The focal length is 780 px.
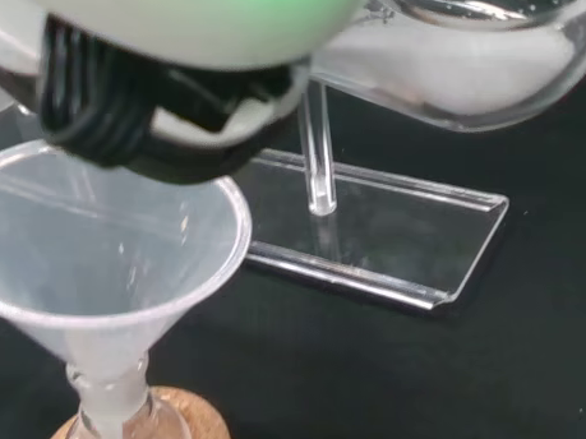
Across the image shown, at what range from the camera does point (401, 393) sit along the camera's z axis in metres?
0.352

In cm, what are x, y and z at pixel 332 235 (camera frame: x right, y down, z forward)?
(2.3, 0.9, 44.7)

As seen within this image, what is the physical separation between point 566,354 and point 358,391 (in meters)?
0.098

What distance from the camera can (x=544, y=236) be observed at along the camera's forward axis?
0.429 m

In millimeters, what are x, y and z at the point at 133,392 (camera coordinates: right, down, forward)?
(-54, 59, 266)

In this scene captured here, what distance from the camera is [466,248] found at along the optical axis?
1.394 ft

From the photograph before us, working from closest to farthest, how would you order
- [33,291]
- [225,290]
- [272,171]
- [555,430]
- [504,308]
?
[33,291] → [555,430] → [504,308] → [225,290] → [272,171]

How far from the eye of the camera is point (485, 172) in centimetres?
48.6

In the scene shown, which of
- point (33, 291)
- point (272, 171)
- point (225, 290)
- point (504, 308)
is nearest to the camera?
point (33, 291)

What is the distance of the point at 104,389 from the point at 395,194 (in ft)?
0.846

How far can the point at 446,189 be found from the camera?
1.532 feet

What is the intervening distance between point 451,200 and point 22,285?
0.942ft

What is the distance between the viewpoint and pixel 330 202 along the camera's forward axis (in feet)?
1.484

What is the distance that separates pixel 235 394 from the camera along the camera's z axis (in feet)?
1.190

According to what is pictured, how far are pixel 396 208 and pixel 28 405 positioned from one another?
8.89 inches

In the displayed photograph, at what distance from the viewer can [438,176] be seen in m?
0.488

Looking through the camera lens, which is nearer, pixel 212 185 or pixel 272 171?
pixel 212 185

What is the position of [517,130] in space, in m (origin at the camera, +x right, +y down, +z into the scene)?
(0.150, -0.060, 0.521)

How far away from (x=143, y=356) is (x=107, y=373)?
1.5 cm

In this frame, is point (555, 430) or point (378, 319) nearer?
point (555, 430)

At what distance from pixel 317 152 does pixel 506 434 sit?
179mm

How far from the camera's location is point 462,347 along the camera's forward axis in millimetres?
370

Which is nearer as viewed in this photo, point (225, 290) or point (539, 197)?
point (225, 290)
